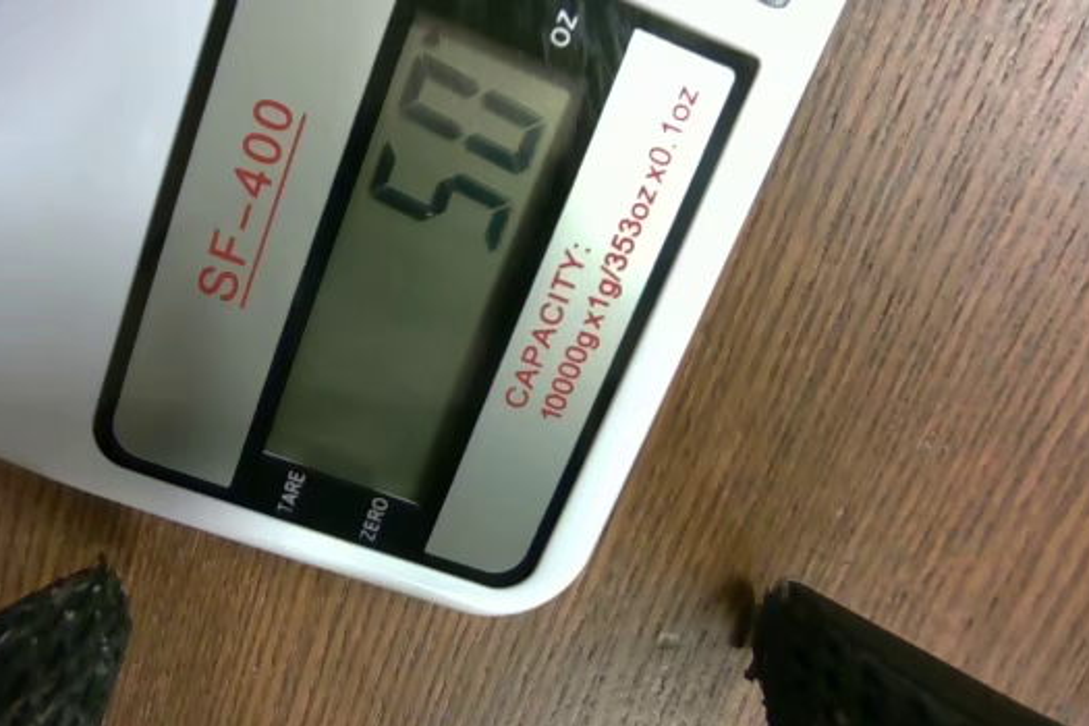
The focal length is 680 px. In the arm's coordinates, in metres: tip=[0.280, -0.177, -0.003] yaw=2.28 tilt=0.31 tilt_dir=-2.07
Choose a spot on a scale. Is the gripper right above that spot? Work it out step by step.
Scale: pixel (266, 256)
Going straight down, the gripper lands at: (452, 590)
Error right in the image: about -0.018 m
Error up in the image: about 0.050 m
Image right, in the arm's axes = (cos(yaw), sin(yaw)) = (cos(2.28), sin(2.28)) = (-0.651, 0.759)
Image up, in the arm's axes = (-sin(yaw), cos(yaw)) = (-0.759, -0.651)
Move = error right * image right + error up * image up = -0.018 * (-0.651, 0.759) + 0.050 * (-0.759, -0.651) = (-0.026, -0.046) m
Target = tip + move = (0.280, -0.177) + (-0.026, -0.046) = (0.254, -0.223) m
Distance to move = sqrt((-0.026)^2 + (-0.046)^2) = 0.053 m
Lined up (within 0.02 m)? 0.053 >= 0.02, so no
